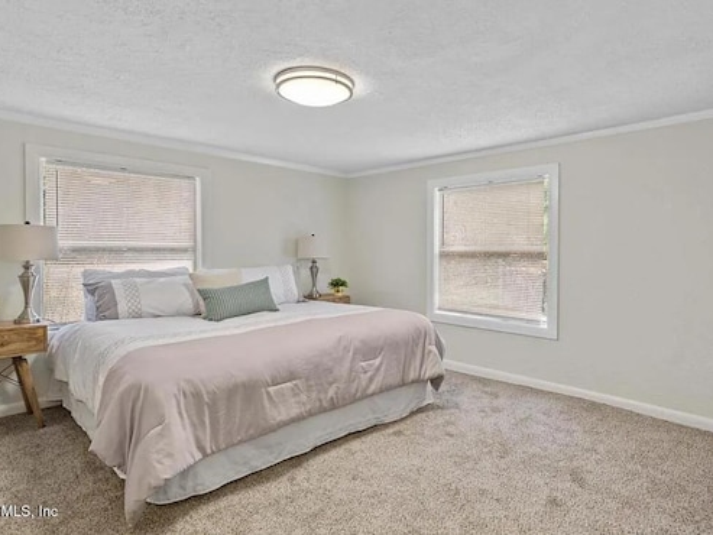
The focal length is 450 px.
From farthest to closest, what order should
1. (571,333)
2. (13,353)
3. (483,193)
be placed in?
(483,193)
(571,333)
(13,353)

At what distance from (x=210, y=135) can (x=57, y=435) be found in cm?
244

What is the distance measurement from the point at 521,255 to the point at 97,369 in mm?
3337

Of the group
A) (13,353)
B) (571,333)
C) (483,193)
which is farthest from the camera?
(483,193)

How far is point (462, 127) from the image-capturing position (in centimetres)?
346

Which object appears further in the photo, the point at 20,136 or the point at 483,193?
the point at 483,193

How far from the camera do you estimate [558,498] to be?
214cm

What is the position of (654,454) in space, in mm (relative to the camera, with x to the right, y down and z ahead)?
(1751, 1100, 2563)

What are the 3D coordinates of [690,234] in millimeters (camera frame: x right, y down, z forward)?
(2314, -225, 3005)

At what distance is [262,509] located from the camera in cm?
213

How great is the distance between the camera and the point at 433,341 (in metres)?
3.47

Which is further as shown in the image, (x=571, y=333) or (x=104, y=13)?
(x=571, y=333)

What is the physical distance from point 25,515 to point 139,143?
287 centimetres

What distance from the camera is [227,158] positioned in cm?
453

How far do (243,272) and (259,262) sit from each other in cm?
66

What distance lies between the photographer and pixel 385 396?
317 centimetres

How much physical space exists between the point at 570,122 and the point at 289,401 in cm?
275

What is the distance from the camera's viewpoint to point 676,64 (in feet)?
7.24

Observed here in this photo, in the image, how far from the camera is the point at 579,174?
3591 mm

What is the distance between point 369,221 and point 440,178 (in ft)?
3.58

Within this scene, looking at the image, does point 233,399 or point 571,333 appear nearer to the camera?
point 233,399

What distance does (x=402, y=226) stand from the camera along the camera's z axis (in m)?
4.99

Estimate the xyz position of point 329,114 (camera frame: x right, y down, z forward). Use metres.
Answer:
(-0.19, -1.08, 3.25)
